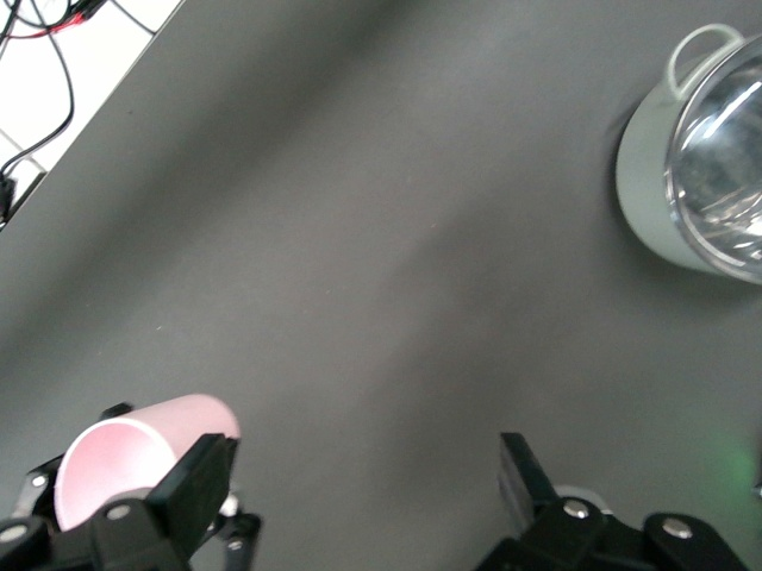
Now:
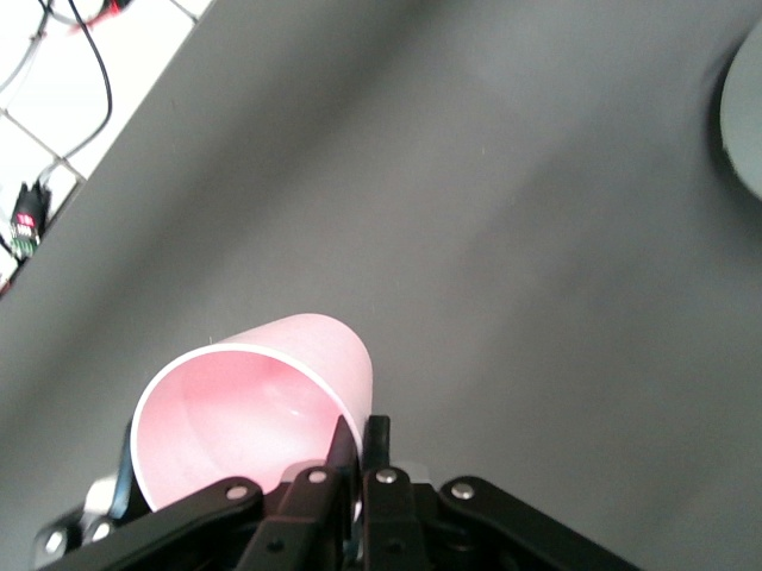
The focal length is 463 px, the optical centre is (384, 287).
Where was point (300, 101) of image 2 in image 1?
[247, 119]
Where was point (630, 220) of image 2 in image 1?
[535, 251]
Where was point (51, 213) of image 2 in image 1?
[15, 200]
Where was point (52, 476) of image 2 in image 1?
[12, 435]
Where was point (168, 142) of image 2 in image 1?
[125, 145]
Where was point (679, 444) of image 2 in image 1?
[564, 448]
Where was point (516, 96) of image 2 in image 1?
[441, 132]
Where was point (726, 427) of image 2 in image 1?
[606, 437]
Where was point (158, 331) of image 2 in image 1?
[111, 315]
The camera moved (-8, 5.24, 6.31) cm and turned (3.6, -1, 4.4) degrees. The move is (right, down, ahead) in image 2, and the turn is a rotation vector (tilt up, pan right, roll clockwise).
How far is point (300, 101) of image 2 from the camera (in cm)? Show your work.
In image 1: (247, 119)
Lens distortion: small
Without the rotation = (247, 119) rotated by (-3.6, 1, -4.4) degrees = (247, 162)
Disparity in y = 162 - 101 = 61 px
Pixels from centre = 162 - 287 = -125 px
Depth = (focal length * move down - pixels from centre * move ahead) / disparity = (463 * 5.24 - (-125) * 6.31) / 61 = (2426.12 - (-788.75)) / 61 = 3214.87 / 61 = 52.7 cm
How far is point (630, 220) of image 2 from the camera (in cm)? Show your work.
In image 1: (535, 251)
Lens distortion: small
Without the rotation = (535, 251) rotated by (-3.6, 1, -4.4) degrees = (541, 268)
Disparity in x = 541 - 630 = -89 px
Pixels from centre = 541 - 384 = 157 px
Depth = (focal length * move right - pixels from centre * move ahead) / disparity = (463 * (-8) - 157 * 6.31) / (-89) = (-3704 - 990.67) / (-89) = -4694.67 / (-89) = 52.7 cm
